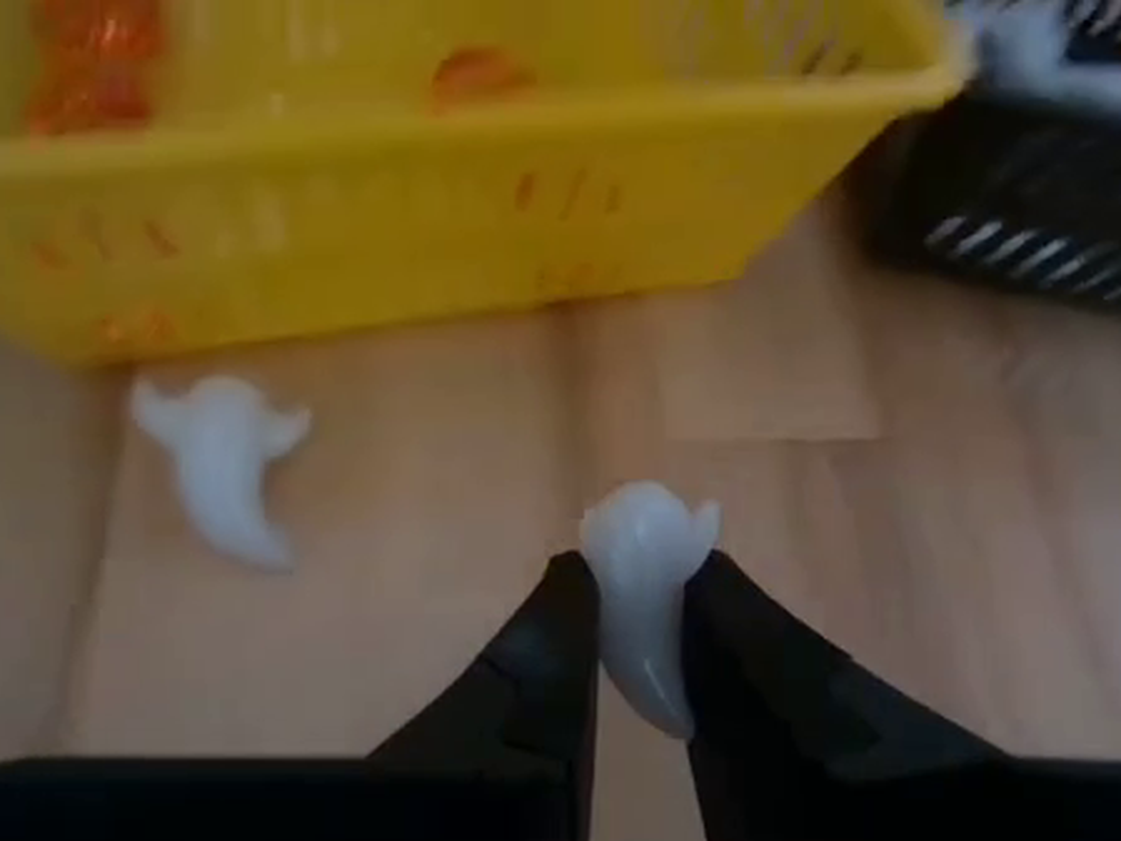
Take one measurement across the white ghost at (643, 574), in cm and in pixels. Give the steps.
Actual size ≈ 2.9 cm
Edge pixels: (626, 701), (657, 481)
Size in the image = √((657 − 626)² + (701 − 481)²) = 222 px
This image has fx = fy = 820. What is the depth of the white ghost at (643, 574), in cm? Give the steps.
Depth = focal length × actual size / size in the image = 820 × 2.9 / 222 = 10.7 cm
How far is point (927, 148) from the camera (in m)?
0.14
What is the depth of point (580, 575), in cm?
9.8
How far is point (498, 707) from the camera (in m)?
0.07
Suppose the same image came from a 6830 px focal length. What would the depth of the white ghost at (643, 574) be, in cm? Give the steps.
Depth = focal length × actual size / size in the image = 6830 × 2.9 / 222 = 89.2 cm
